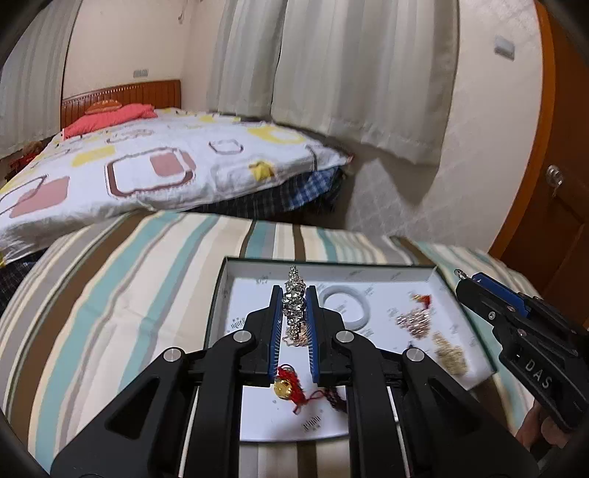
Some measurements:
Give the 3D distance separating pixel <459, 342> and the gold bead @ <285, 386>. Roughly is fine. 252 mm
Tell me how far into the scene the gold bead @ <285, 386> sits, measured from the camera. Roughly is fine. 174 mm
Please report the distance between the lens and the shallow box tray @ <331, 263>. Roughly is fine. 301 mm
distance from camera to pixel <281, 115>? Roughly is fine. 1044 mm
